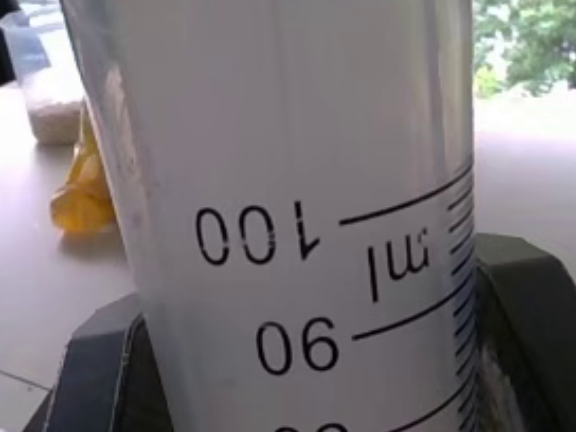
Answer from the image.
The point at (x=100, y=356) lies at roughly 8.1 centimeters from the camera.
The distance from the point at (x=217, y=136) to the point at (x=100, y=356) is 2.6 centimeters.
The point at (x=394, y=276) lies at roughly 7.4 centimeters from the camera.
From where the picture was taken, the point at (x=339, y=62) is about 6.8 centimeters away.
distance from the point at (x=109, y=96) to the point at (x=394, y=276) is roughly 2.9 centimeters
